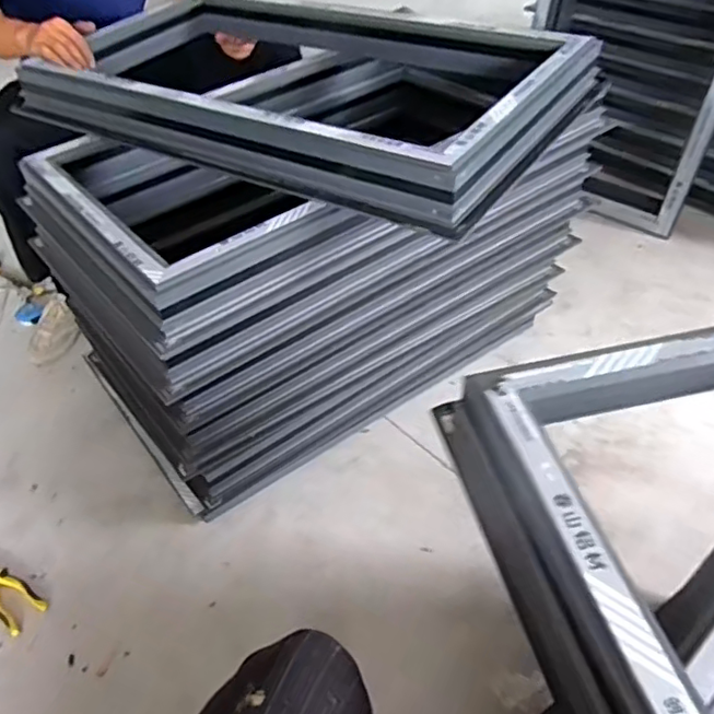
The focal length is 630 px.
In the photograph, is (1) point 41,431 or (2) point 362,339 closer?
(2) point 362,339

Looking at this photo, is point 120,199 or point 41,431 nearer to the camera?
point 120,199

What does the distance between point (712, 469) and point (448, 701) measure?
25.59 inches

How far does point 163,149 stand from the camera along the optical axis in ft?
3.875

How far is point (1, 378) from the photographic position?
1445 millimetres

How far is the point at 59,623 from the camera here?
998 mm

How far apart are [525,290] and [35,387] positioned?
1.116 meters

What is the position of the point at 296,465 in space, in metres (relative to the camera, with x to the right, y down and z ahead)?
(-0.119, 0.214, 1.221)

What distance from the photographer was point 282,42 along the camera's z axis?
59.93 inches

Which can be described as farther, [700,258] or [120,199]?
[700,258]

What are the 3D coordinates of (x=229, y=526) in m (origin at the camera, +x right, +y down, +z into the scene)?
(-0.234, 0.310, 1.119)

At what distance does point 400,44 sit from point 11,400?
1.147 metres

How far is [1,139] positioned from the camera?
1.299 meters

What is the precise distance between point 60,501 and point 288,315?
635 millimetres

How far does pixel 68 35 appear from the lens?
1139 mm

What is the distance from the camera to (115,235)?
0.845 m

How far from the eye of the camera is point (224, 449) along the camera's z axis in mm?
1045

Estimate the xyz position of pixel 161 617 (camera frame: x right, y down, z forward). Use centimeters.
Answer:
(-32.7, 43.4, 100.4)

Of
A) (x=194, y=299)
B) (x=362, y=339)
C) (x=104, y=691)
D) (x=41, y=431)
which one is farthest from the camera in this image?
(x=41, y=431)

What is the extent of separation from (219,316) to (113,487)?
545 millimetres

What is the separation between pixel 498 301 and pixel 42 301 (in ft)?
3.780

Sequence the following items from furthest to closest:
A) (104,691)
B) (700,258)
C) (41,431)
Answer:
(700,258), (41,431), (104,691)

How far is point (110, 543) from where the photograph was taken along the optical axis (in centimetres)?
111.8
